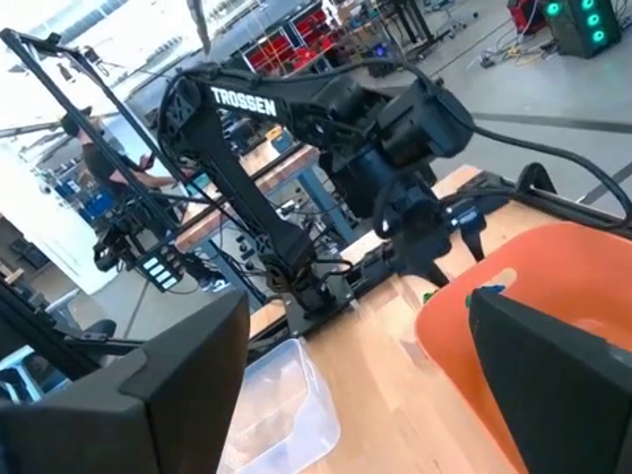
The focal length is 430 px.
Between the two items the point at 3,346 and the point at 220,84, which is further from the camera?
the point at 3,346

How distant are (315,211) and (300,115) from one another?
6.036 feet

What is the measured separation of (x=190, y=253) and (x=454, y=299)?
5.685 feet

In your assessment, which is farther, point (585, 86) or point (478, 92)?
point (478, 92)

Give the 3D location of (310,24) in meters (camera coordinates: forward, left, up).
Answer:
(5.030, 0.068, 2.540)

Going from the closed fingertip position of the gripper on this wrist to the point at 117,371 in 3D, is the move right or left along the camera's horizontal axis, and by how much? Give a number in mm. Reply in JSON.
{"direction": "left", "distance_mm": 43}

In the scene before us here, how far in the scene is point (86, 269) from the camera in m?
4.78

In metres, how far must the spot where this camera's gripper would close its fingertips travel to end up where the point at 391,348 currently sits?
0.47

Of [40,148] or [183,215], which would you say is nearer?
[183,215]

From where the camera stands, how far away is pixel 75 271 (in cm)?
473.1

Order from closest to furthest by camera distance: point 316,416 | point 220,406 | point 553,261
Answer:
point 220,406 → point 553,261 → point 316,416

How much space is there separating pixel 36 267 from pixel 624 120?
5.41 m

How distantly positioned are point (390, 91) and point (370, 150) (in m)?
0.06

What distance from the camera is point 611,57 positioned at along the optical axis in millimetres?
2723

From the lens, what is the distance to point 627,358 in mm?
67

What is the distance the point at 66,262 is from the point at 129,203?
3280 mm

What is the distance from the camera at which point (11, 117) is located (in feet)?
13.69

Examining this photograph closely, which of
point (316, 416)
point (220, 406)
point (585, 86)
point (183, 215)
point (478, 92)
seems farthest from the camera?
point (478, 92)

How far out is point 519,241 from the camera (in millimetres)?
384

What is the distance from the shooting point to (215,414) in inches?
3.13

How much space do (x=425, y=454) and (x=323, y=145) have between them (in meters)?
0.34

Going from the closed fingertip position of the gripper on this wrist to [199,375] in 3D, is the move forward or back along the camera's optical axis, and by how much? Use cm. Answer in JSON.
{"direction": "back", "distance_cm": 3.8}

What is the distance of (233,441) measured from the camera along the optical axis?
1.929 feet

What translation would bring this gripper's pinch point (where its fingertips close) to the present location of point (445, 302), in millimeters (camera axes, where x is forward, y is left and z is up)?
(267, -103, -40)

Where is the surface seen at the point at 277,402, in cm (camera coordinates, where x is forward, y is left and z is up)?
(60.1, 5.4, -23.3)

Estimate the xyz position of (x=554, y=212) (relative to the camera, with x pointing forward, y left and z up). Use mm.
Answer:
(567, -327, 33)

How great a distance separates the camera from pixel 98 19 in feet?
14.10
